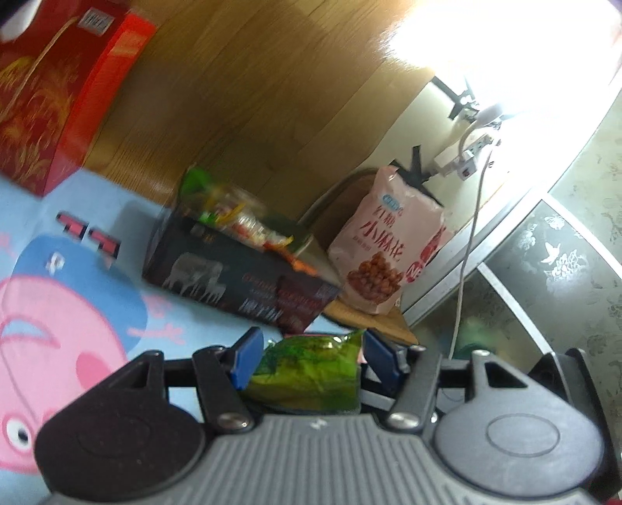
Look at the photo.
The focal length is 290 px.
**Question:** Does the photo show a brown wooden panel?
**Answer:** yes

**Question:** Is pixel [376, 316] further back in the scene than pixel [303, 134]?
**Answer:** yes

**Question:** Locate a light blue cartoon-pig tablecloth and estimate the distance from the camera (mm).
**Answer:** [70, 295], 153 mm

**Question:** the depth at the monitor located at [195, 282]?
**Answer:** not in the image

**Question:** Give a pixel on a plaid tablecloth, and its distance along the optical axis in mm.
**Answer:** plaid tablecloth not visible

